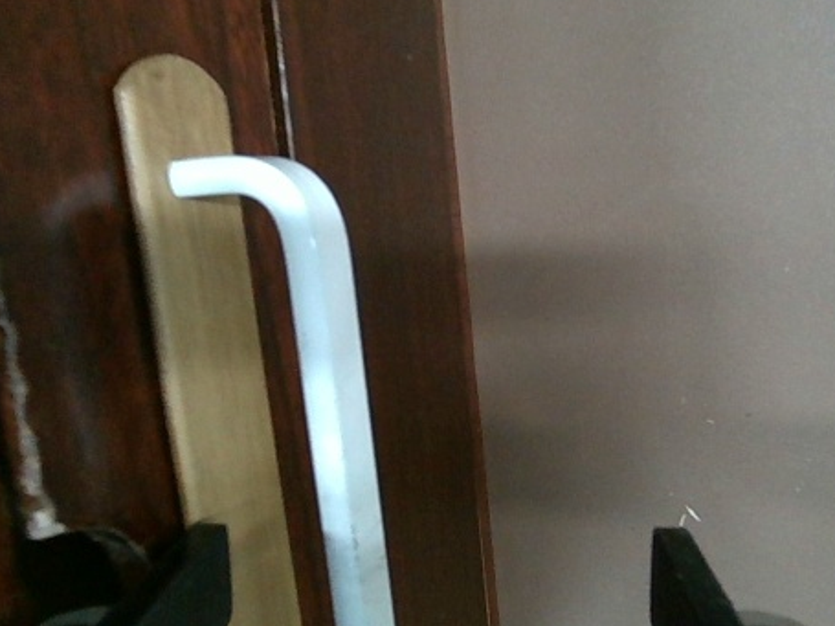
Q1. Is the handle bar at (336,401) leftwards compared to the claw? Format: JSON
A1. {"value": true}

